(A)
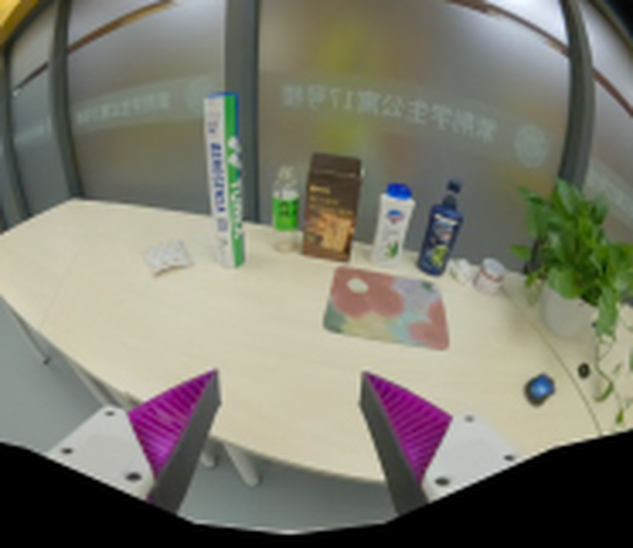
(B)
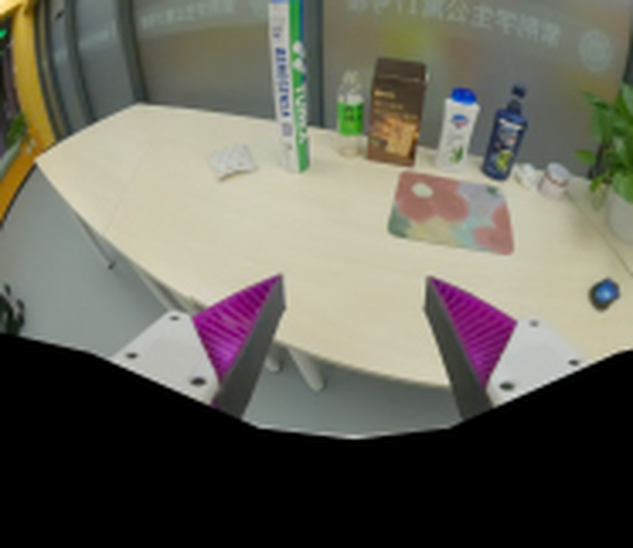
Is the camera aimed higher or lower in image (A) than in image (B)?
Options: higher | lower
higher
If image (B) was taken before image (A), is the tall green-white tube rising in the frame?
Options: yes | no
no
